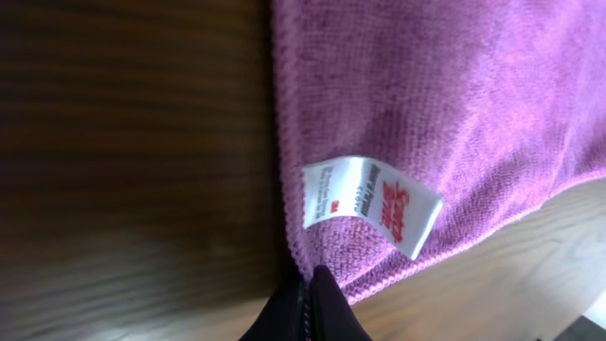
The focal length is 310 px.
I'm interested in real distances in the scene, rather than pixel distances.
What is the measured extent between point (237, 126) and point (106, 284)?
0.043 meters

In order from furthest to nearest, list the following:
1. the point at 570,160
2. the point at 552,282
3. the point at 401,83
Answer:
the point at 552,282 > the point at 570,160 > the point at 401,83

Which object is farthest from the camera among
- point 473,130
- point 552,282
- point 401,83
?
point 552,282

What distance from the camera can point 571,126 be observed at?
150 mm

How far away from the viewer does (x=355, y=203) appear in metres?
0.095

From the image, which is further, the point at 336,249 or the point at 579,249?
the point at 579,249

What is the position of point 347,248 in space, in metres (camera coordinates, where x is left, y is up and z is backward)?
(-0.014, -0.025, -0.101)

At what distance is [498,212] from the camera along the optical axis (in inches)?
5.51

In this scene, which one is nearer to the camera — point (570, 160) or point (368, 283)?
point (368, 283)

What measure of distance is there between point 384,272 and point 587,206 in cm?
23.8

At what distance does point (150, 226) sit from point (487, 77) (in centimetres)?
11.1

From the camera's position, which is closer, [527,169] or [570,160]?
[527,169]

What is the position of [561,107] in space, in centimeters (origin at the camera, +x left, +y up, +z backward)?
(-11.7, 2.9, -14.0)

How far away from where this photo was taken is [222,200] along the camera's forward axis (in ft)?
0.231

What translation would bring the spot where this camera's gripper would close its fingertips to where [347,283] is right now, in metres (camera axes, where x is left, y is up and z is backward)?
(-0.016, -0.006, -0.012)

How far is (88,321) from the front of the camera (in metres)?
0.065

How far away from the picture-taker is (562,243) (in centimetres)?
25.8

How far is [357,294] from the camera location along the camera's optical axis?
0.363 ft

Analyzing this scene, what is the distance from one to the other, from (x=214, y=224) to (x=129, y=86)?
0.113ft

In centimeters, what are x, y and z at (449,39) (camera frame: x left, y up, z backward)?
(-4.2, 3.8, -8.9)

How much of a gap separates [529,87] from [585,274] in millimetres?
406

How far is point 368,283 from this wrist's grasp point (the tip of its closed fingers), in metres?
0.031

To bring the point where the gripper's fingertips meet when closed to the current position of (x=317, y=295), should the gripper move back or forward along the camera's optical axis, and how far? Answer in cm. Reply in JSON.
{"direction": "back", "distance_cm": 2.2}

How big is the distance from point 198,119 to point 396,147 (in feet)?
0.197

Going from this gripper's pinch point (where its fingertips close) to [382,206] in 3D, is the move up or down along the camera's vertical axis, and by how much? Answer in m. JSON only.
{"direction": "up", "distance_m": 0.023}

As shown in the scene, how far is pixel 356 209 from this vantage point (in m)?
0.096

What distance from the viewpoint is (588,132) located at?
16.4 cm
